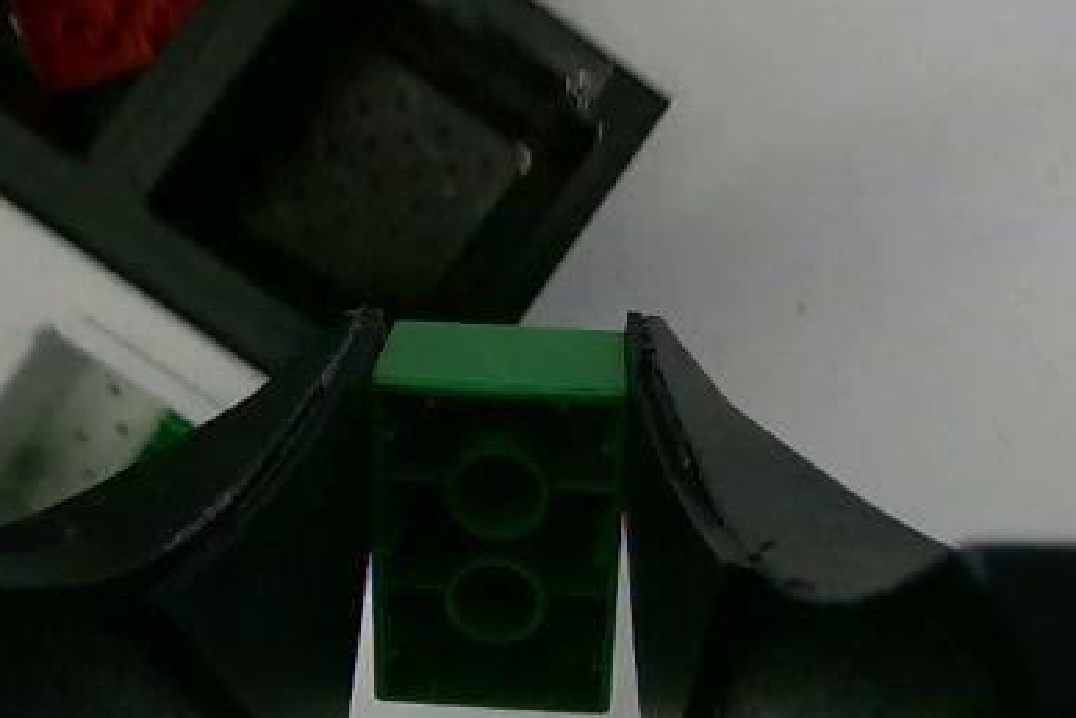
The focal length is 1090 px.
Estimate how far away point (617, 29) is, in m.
0.391
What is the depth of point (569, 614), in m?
0.135
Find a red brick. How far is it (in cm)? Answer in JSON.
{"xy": [120, 1], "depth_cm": 32.3}
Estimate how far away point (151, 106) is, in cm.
24.3
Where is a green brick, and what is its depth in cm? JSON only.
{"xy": [500, 539], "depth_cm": 12.9}
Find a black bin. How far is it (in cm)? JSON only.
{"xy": [259, 18], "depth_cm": 24.6}
